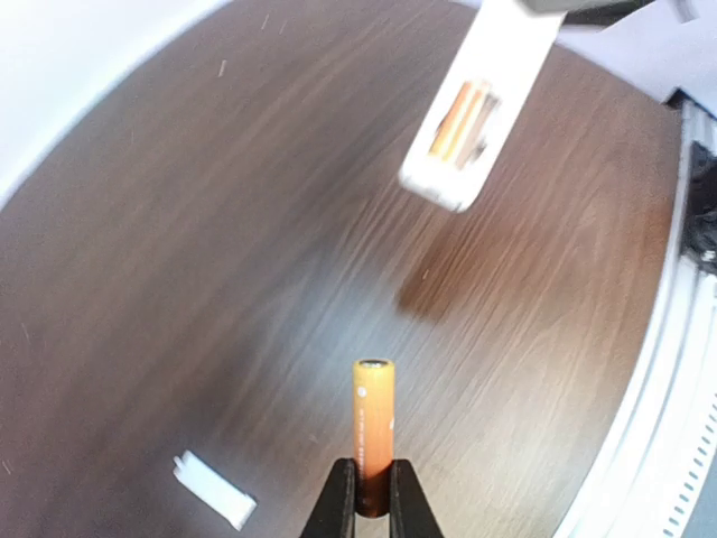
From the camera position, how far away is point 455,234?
303 mm

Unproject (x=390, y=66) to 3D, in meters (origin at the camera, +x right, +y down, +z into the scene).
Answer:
(0.026, -0.244, 0.386)

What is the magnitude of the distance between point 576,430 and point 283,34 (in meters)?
0.547

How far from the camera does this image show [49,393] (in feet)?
0.834

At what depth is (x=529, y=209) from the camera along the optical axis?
312mm

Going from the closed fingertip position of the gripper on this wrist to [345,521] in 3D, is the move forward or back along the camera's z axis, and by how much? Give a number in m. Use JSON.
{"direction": "back", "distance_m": 0.027}

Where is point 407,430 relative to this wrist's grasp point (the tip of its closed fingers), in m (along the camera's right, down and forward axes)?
(0.026, 0.052, 0.155)

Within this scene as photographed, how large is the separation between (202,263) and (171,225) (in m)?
0.056

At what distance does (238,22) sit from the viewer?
0.443 m

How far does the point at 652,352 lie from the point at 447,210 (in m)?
0.223

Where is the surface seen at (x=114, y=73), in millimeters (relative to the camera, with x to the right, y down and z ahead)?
(-375, -306, 415)

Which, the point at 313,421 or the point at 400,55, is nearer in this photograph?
the point at 313,421

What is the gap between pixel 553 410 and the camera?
0.248 m

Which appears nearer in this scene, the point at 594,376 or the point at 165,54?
the point at 594,376

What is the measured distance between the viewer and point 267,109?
1.193ft

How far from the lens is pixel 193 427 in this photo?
0.249 metres

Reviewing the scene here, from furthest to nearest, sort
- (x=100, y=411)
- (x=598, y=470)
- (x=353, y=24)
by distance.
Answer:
(x=353, y=24)
(x=100, y=411)
(x=598, y=470)

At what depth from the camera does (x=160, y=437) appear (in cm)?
24.5

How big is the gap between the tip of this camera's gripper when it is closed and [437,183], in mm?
119

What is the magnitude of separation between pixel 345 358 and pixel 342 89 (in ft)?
0.925

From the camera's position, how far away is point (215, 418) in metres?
0.252

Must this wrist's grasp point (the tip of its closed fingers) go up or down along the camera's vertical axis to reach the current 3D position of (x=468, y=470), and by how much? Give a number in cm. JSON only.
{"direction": "down", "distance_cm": 8.0}

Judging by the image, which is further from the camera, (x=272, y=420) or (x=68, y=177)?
(x=68, y=177)

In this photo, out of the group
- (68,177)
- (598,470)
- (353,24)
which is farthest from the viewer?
(353,24)

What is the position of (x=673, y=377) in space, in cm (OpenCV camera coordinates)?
(26.9, 8.5, 24.9)

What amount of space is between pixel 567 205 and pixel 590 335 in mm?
123

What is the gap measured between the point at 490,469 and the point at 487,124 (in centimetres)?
22.1
